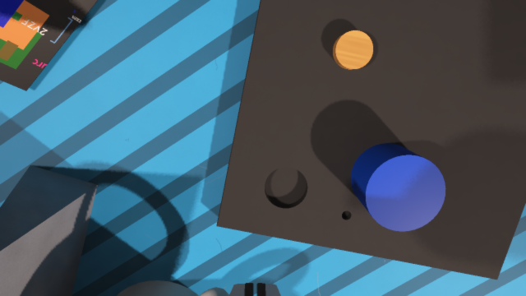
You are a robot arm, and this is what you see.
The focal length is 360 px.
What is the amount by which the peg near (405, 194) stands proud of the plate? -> Approximately 2.8 cm.
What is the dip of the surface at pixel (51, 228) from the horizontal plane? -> Approximately 90 deg.
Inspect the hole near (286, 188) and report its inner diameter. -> Approximately 2.3 cm.
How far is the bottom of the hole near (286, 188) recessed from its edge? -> Approximately 0.6 cm.
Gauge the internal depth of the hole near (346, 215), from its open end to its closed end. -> Approximately 0.5 cm.
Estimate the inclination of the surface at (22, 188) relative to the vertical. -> Approximately 0 deg.
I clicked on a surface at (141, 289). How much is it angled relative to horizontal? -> Approximately 90 deg.
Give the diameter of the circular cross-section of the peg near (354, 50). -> Approximately 1.8 cm.
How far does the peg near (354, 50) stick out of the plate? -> Approximately 0.7 cm.
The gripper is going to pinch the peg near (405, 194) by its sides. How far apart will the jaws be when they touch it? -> Approximately 3.6 cm.
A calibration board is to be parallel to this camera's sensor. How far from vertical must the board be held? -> Approximately 78 deg.
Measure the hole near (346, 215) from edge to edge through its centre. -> Approximately 0.5 cm.
